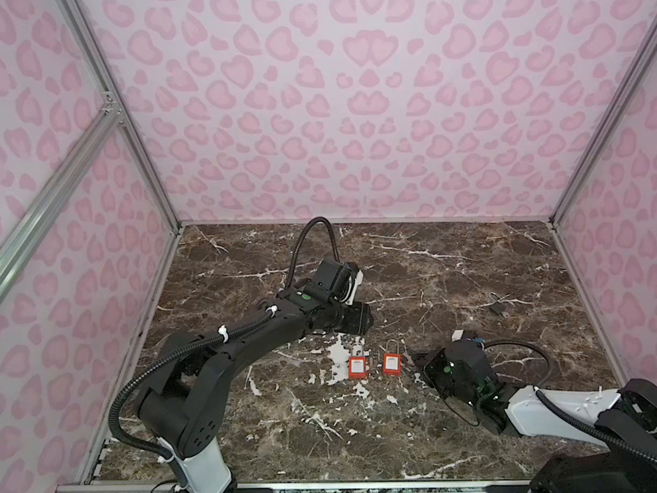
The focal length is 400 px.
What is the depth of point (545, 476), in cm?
64.9
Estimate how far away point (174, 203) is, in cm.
120.9
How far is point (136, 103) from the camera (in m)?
0.97
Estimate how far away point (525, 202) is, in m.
1.22
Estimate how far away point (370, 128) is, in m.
1.03
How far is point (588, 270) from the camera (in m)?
1.14
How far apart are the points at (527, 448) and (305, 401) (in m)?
0.47
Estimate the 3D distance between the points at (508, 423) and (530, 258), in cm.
62.0
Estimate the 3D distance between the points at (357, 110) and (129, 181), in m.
0.62
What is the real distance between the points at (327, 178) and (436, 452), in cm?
74.3
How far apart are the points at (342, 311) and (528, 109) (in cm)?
69.2
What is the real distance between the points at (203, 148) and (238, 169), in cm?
10.5
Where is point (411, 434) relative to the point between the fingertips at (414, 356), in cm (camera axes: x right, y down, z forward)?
-1.7, 14.7, -6.6
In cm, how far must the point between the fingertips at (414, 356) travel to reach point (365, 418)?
17.0
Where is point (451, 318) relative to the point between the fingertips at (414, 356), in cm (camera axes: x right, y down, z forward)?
11.4, -6.8, 11.1
